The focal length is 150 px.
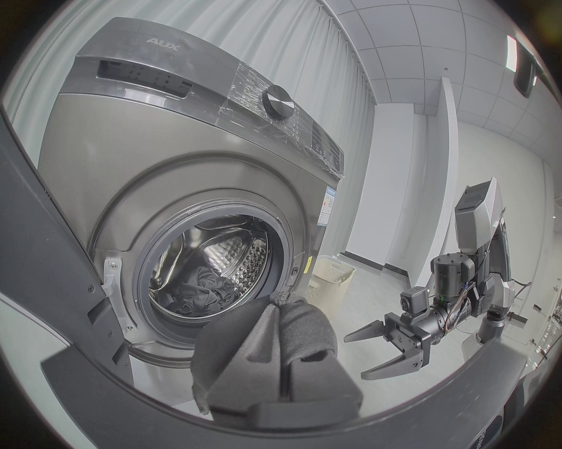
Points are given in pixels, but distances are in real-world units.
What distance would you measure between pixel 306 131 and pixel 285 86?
881mm

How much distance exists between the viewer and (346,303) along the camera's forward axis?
1.083m

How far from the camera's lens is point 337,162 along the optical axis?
0.389 metres

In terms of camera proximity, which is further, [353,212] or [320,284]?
[353,212]

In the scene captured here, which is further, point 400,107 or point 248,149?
point 400,107

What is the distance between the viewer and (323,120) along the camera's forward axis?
3.709 feet

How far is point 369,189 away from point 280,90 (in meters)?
2.521

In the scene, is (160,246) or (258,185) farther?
(258,185)

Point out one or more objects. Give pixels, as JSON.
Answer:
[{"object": "cloth", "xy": [305, 330]}]

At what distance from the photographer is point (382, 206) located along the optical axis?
83.55 inches

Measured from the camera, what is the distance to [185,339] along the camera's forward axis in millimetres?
223

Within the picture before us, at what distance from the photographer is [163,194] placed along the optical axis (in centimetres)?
15.7

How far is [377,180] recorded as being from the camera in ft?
7.062

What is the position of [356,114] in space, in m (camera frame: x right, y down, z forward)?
(0.964, -1.410, 1.553)

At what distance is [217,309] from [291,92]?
1247mm

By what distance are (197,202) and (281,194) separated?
157 mm

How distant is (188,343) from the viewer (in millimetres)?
225

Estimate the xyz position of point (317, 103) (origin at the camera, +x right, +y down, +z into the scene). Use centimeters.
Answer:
(30.4, -99.9, 103.0)
